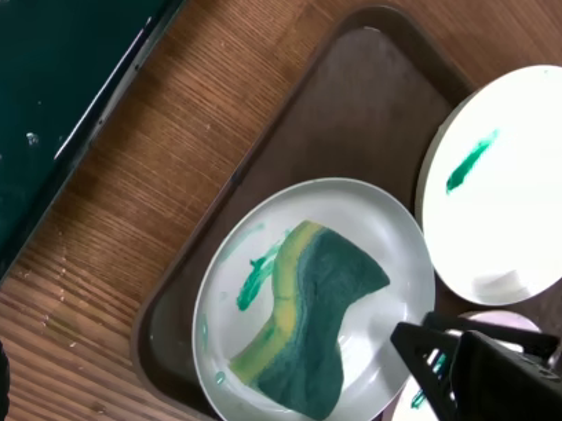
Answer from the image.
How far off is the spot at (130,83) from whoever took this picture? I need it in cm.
It's about 24.3 cm away.
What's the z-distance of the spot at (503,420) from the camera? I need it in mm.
86 mm, roughly.
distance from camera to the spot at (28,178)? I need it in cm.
The depth is 22.6 cm.
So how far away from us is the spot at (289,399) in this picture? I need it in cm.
29.0 cm, roughly.
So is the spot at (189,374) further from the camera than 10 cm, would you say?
Yes.
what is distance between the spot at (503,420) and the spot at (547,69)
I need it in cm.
Around 31.6 cm.
